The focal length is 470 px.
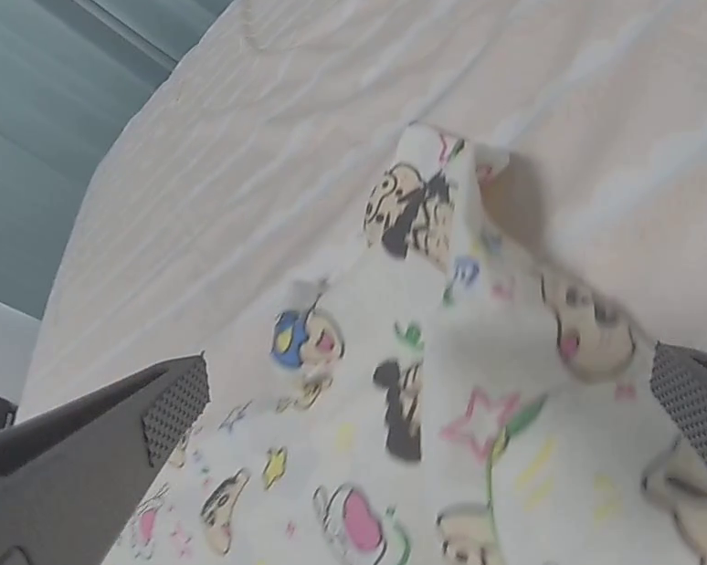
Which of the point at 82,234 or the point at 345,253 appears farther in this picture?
the point at 82,234

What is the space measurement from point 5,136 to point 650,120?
1.914m

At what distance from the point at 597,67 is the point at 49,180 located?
75.59 inches

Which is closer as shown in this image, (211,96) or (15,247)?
(211,96)

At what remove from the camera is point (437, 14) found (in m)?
0.322

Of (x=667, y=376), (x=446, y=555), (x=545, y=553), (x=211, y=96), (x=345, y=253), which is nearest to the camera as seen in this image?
(x=667, y=376)

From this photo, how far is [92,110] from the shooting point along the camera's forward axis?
1417 millimetres

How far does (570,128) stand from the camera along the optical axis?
20.4cm

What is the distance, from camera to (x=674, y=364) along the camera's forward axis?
81 millimetres

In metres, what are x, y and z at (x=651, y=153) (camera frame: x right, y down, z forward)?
(0.126, -0.048, 0.171)

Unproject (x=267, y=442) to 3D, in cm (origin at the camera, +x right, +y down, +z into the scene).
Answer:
(-4.9, 9.2, 27.7)

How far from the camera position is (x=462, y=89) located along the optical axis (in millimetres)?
269

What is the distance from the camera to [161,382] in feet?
0.294

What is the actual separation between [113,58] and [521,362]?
1549 millimetres

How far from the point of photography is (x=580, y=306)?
0.157 m

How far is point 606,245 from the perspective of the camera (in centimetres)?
17.6

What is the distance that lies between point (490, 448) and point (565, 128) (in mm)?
150

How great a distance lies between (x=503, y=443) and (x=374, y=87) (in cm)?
28.9

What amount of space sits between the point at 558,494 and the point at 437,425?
43 mm

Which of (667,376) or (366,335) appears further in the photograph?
(366,335)

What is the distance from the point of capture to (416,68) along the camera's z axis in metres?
0.318

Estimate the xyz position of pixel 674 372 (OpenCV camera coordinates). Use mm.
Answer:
(60, 21, 81)

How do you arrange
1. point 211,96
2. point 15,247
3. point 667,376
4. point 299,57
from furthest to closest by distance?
1. point 15,247
2. point 211,96
3. point 299,57
4. point 667,376
